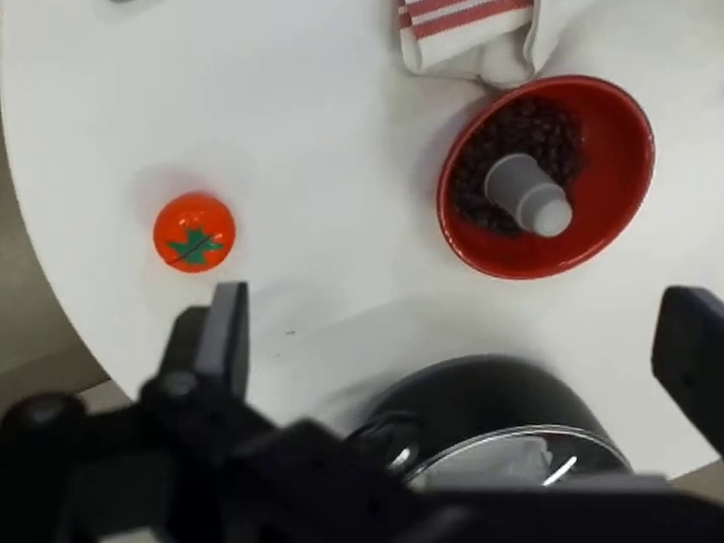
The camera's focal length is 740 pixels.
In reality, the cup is four centimetres wide.
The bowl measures sixteen centimetres across.
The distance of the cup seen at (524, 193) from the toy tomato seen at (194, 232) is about twenty-four centimetres.
